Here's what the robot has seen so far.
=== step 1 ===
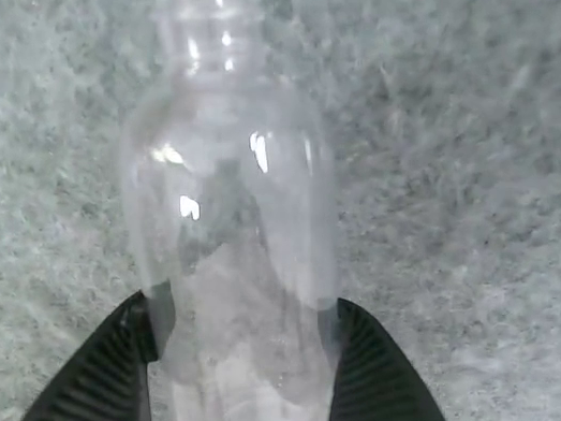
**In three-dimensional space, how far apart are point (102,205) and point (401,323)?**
It comes to 99 millimetres.

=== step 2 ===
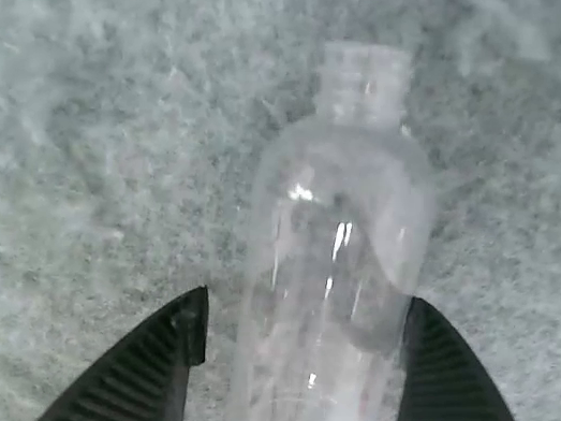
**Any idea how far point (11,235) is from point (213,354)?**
About 74 millimetres.

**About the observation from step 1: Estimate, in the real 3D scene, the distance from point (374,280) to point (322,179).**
Straight line: 40 millimetres.

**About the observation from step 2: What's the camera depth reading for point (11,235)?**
Roughly 144 millimetres.

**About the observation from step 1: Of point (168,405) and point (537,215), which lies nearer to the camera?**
Point (537,215) is nearer the lens.

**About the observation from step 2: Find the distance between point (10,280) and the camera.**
150 millimetres.

